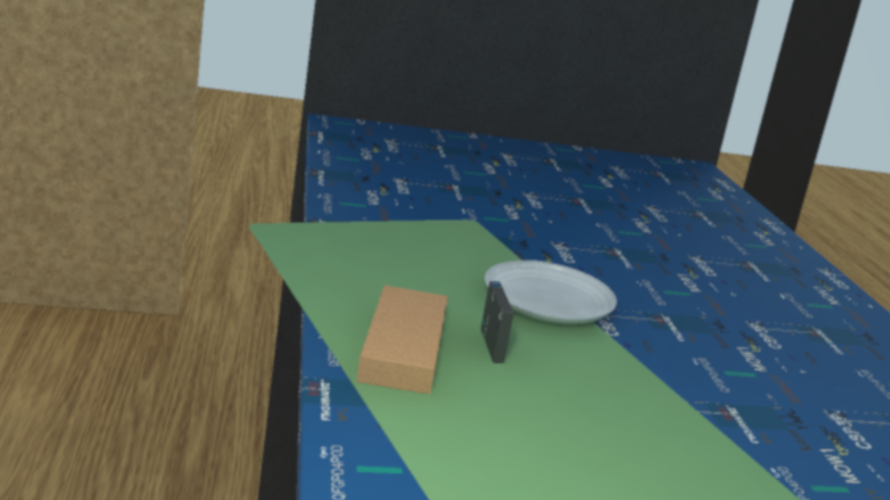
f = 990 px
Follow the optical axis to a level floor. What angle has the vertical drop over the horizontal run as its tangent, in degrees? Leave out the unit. 22
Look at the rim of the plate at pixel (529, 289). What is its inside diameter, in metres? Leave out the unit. 0.145
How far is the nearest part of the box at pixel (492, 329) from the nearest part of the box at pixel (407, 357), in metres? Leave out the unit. 0.039
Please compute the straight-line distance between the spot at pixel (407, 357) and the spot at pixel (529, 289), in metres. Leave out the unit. 0.274
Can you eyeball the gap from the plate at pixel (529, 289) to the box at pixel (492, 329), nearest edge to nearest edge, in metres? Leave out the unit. 0.037
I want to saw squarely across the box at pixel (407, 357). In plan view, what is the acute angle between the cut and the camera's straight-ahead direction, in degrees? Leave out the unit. 86
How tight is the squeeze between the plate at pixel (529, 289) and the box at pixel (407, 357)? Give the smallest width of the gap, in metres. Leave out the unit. 0.066
